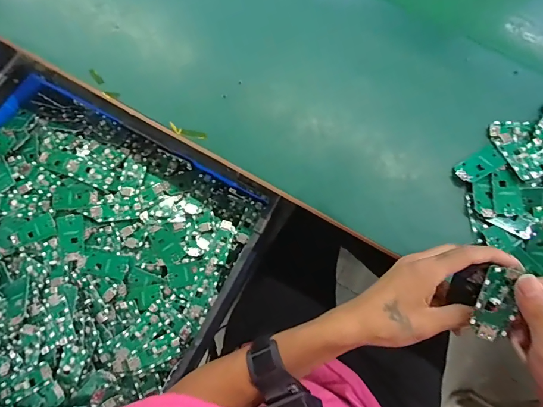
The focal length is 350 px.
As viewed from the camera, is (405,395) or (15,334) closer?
(15,334)

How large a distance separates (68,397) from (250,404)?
0.844 feet

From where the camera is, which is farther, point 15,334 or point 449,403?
point 449,403

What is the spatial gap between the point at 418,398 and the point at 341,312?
319mm

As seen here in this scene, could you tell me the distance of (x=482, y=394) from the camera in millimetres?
1032

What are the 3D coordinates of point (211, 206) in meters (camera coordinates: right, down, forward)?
(-0.089, 0.004, 0.518)

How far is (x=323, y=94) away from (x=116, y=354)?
44.5 cm

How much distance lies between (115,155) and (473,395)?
1.148 m

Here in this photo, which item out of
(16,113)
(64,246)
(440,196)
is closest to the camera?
(440,196)

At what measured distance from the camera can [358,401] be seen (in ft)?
1.585

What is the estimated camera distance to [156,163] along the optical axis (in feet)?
1.718

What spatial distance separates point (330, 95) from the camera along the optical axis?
0.484 m

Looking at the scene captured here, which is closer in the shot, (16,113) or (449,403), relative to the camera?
(16,113)

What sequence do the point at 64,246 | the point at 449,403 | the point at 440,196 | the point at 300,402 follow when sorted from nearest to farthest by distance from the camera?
1. the point at 300,402
2. the point at 440,196
3. the point at 64,246
4. the point at 449,403

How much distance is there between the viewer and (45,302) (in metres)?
0.461

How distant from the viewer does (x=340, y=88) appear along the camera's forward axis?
1.573ft

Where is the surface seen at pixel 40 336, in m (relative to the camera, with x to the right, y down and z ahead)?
(-0.300, 0.173, 0.454)

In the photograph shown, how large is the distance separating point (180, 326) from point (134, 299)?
0.246ft

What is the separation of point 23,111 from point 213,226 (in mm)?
357

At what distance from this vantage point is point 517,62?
47.0 centimetres

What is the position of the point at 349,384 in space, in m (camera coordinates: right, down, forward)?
(0.109, 0.252, 0.485)

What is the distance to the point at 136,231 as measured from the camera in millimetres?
499

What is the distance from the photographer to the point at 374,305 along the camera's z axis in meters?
0.314
